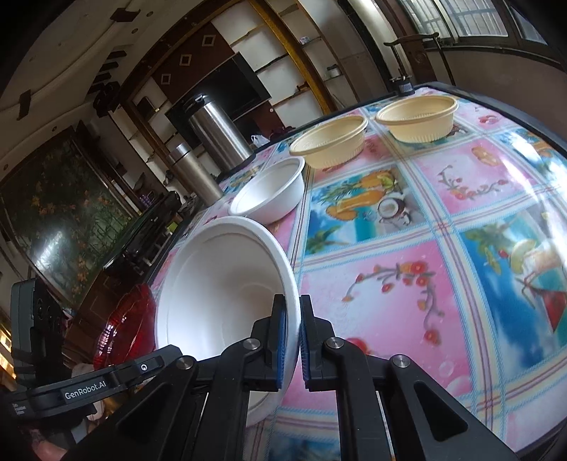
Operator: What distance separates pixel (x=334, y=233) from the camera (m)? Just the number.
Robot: 0.226
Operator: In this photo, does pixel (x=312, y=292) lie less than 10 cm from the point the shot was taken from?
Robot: No
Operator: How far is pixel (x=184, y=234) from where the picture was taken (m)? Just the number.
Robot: 0.504
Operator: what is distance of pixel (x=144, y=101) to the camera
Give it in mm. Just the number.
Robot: 2036
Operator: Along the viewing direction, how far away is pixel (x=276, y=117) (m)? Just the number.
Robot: 2.219
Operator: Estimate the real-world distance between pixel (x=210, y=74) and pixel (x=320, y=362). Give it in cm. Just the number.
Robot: 271.3
